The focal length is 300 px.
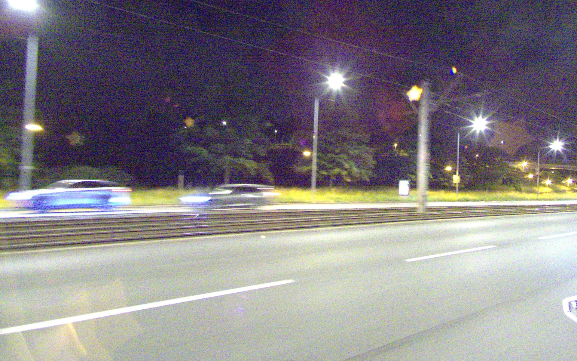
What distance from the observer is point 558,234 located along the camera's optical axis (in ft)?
30.0

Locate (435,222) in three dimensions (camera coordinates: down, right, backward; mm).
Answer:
(1365, 5208, -10622)

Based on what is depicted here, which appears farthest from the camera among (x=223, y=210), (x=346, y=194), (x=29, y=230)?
(x=346, y=194)

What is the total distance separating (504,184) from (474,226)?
265 feet

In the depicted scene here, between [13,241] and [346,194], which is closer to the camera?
[13,241]

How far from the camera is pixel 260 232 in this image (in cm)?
773

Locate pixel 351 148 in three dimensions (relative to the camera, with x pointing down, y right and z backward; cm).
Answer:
(-433, 806, -3932)

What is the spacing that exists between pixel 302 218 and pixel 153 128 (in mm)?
36122

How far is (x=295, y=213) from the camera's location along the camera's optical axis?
44.7ft

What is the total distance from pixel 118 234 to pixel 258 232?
3872mm

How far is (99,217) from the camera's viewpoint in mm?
10958

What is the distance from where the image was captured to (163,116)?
47.7m

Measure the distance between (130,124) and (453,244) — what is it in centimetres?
4294

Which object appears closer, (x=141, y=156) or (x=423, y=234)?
(x=423, y=234)

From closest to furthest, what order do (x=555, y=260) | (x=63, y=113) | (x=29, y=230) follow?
(x=555, y=260), (x=29, y=230), (x=63, y=113)

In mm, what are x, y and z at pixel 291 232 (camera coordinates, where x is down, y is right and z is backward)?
(1275, 21, -7811)

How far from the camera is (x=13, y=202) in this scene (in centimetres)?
1855

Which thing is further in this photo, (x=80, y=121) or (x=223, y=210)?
(x=80, y=121)

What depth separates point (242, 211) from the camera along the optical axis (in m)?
13.9

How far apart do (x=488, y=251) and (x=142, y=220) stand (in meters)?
10.3

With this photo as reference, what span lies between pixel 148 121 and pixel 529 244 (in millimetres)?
43950

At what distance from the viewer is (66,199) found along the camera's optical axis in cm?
1469

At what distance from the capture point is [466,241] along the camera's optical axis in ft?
24.3
